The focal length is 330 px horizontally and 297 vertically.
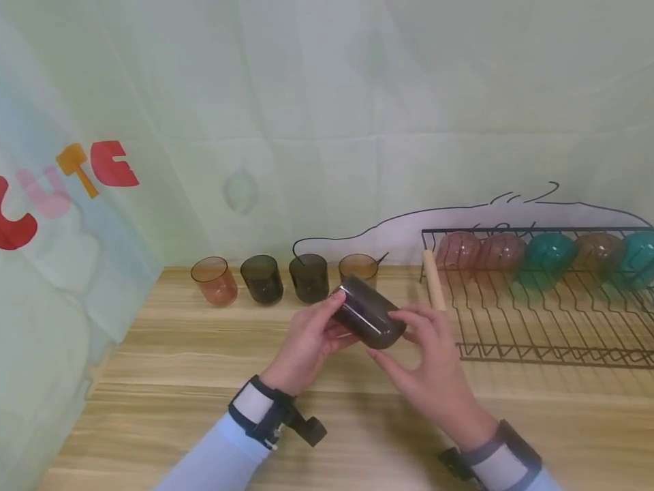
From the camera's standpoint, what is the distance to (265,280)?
655mm

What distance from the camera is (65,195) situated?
0.49 meters

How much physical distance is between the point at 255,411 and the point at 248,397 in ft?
0.06

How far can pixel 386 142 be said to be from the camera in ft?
1.73

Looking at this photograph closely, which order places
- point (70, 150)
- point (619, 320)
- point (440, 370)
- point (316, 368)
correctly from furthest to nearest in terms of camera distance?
1. point (619, 320)
2. point (70, 150)
3. point (316, 368)
4. point (440, 370)

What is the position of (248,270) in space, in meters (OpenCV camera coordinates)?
(-0.148, 0.052, 0.622)

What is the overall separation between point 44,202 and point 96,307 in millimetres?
213

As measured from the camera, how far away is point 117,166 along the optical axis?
0.57 metres

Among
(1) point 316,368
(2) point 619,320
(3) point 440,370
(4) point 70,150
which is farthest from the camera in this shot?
(2) point 619,320

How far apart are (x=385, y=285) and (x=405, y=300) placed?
56mm

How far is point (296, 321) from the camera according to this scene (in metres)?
0.44

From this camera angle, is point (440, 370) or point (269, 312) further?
point (269, 312)

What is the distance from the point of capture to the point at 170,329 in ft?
2.10

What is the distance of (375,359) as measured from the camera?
16.81 inches

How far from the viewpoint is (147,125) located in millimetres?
519

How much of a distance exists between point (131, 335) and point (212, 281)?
0.653 ft

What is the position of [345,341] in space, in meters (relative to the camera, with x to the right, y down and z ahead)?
(0.027, 0.153, 0.480)

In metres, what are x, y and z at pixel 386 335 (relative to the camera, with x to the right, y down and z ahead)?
(0.076, 0.129, 0.437)

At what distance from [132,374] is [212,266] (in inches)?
9.93

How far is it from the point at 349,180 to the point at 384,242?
0.586 ft

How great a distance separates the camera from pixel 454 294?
632 mm

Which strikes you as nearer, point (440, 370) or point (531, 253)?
point (440, 370)
